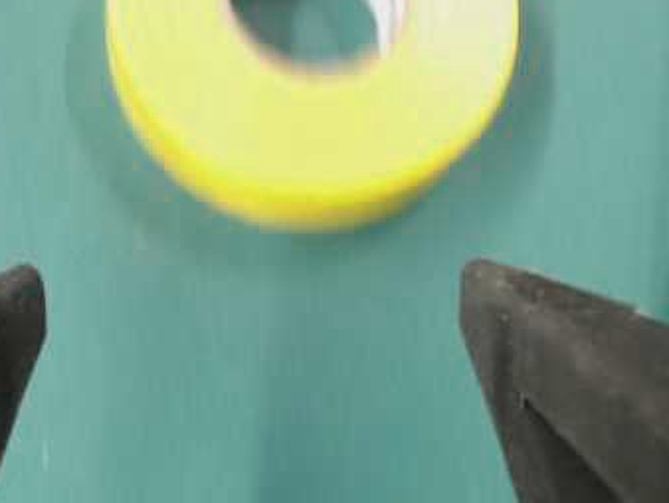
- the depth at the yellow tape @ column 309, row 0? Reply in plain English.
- Maybe 24.7 cm.
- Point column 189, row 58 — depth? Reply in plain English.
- It's 22.0 cm away.
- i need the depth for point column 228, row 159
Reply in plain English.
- Around 21.6 cm.
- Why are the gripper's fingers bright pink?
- The gripper's fingers are not bright pink; they are dark grey.
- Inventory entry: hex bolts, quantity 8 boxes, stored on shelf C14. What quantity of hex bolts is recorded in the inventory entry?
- 8 boxes
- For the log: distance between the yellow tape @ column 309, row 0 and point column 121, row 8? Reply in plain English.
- Best guess: 4.2 cm.
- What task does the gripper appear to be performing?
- The gripper appears to be approaching a yellow roll that looks like tape, possibly to pick it up.
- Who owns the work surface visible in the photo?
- The photo does not show who owns the work surface, so I cannot tell.
